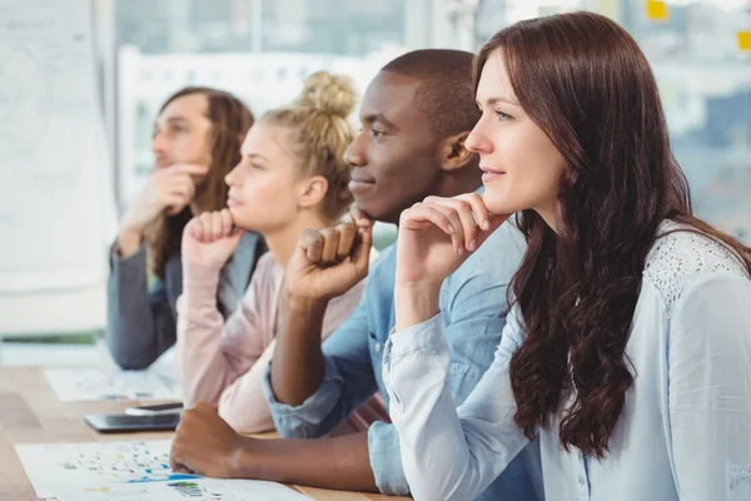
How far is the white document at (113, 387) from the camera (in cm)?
380.9
